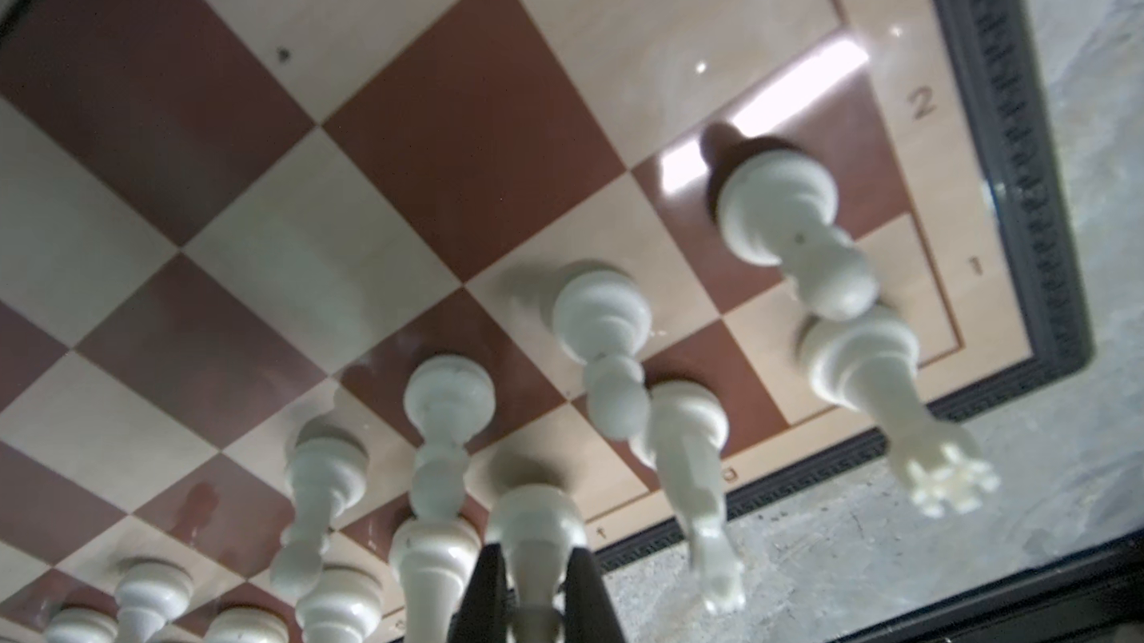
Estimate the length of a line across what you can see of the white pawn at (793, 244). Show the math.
Physical size ~ 2.3 cm
Edge pixels: (755, 156), (826, 318)
Apparent size = sqrt((826 - 755)**2 + (318 - 156)**2) = 177 px
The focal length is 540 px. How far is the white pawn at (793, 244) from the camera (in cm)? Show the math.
Distance from the camera = focal length * physical size / apparent size = 540 * 2.3 / 177 = 7.0 cm
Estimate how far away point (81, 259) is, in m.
0.084
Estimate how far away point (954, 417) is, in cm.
10.3
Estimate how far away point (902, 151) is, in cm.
7.7
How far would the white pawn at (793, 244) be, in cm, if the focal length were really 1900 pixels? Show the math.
Distance from the camera = focal length * physical size / apparent size = 1900 * 2.3 / 177 = 24.7 cm
